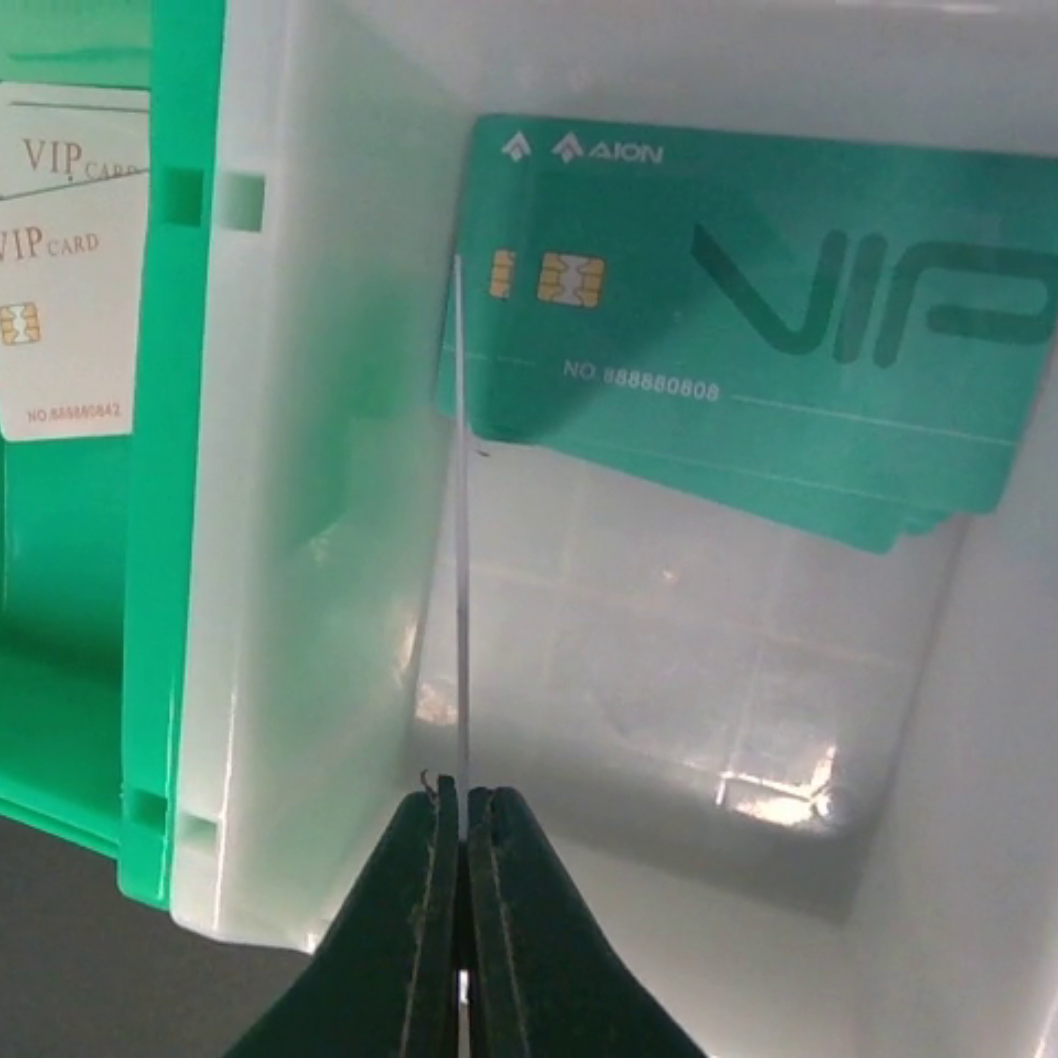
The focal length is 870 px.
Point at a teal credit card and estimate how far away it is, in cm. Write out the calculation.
Position in the image: (743, 320)
Endpoints: (466, 314), (1046, 359)
Span in pixels = sqrt((1046 - 466)^2 + (359 - 314)^2) = 582 px
Actual span: about 9.4 cm
Depth = focal length * actual span / span in pixels = 870 * 9.4 / 582 = 14.1 cm
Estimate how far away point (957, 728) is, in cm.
14.3
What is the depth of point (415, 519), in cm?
17.3
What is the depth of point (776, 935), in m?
0.177
